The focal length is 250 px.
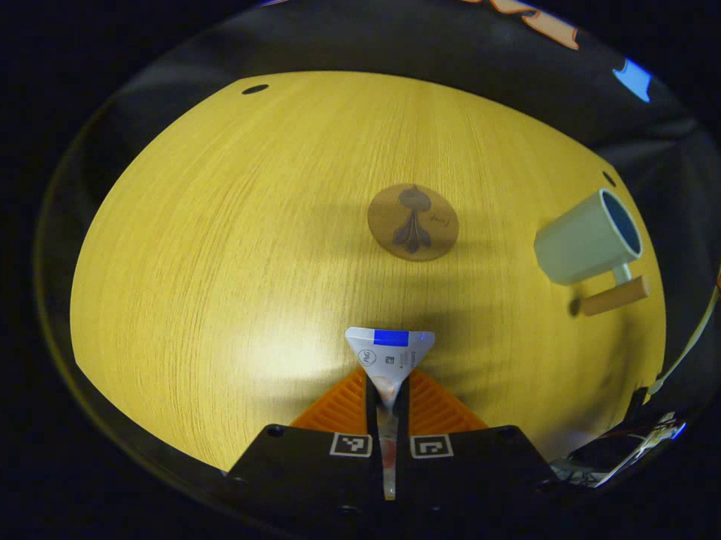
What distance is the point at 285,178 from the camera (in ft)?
0.684

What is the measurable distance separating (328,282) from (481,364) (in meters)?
0.138

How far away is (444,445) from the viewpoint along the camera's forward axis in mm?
55

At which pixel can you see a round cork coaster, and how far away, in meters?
(413, 222), 0.197 meters

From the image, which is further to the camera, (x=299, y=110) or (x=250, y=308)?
(x=299, y=110)

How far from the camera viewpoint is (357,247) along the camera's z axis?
0.186m

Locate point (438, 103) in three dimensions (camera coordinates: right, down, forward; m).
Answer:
(0.114, -0.316, 0.291)

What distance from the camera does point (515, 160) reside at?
0.250 m

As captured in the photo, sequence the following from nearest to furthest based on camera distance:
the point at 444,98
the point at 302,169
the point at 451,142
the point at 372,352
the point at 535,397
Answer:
1. the point at 372,352
2. the point at 535,397
3. the point at 302,169
4. the point at 451,142
5. the point at 444,98

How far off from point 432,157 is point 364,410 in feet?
0.875

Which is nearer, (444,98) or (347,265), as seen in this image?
(347,265)

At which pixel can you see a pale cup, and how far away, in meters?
(586, 239), 0.131 meters

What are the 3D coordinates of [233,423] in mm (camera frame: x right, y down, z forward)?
(-105, 131, 132)

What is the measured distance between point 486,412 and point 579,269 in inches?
6.62

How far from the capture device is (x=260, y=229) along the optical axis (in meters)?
0.188

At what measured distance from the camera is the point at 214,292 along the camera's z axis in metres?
0.167

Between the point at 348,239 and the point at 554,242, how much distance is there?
19.2 centimetres

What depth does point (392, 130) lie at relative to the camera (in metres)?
0.246

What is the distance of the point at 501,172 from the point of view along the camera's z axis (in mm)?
235
